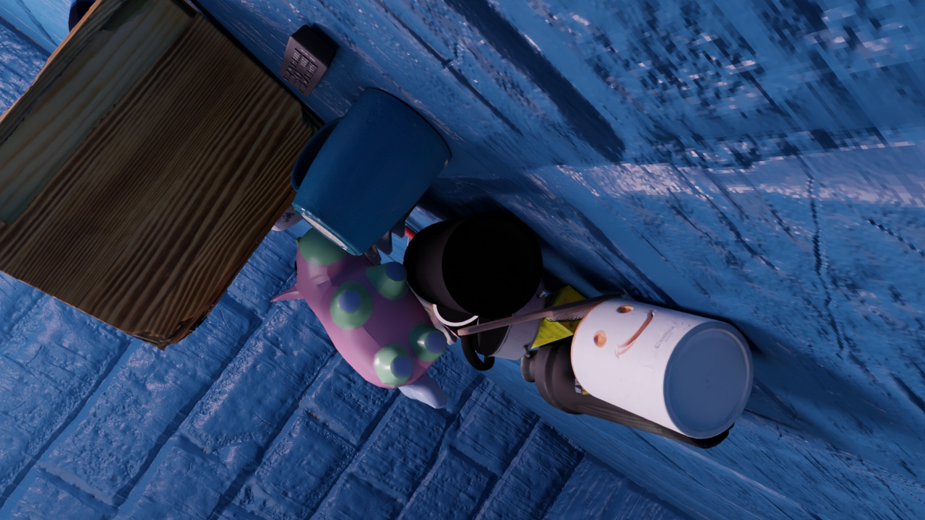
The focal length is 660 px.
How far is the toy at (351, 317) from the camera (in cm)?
66.8
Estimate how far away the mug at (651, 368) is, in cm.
48.4
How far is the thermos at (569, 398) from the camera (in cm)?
64.1
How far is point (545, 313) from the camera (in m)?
0.539
